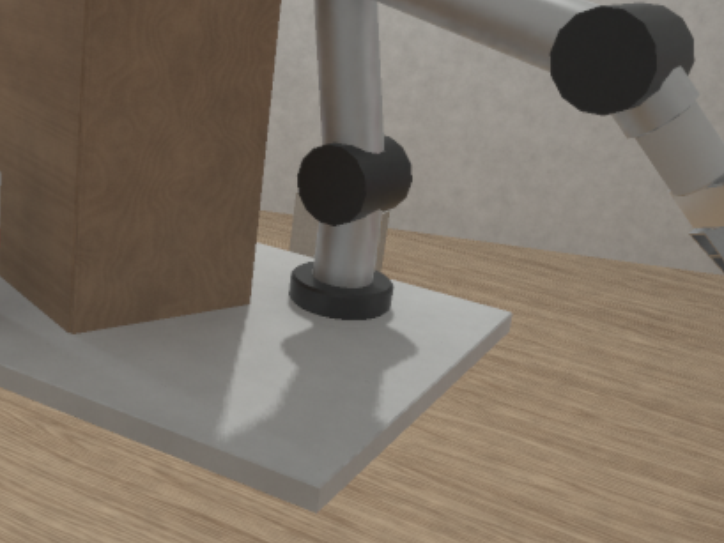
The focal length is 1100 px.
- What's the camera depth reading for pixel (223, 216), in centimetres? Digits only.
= 135
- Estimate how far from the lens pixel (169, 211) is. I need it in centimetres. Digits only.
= 129
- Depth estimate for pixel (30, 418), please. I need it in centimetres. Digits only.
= 278
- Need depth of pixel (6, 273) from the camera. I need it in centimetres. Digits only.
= 138
